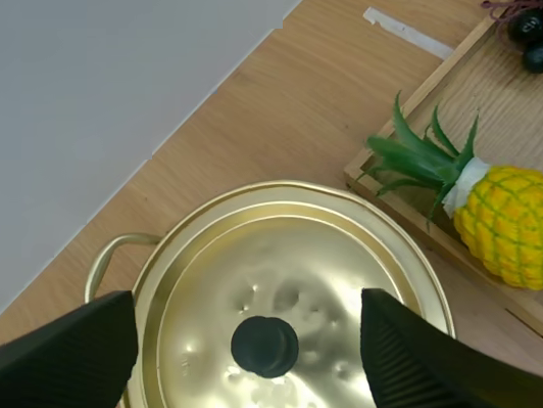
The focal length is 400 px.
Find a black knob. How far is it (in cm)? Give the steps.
Location: (263, 342)
Opposite edges: (254, 372), (277, 318)
Apparent size = sqrt((277 - 254)^2 + (372 - 318)^2) = 59 px
True size: about 2.4 cm
Depth = focal length * true size / apparent size = 400 * 2.4 / 59 = 16.3 cm
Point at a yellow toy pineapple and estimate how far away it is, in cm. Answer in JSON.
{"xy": [520, 219], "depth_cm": 19.5}
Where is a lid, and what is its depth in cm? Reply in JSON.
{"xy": [281, 252], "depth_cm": 21.0}
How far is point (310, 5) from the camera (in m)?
0.353
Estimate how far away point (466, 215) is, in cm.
21.3
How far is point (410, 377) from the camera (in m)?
0.078
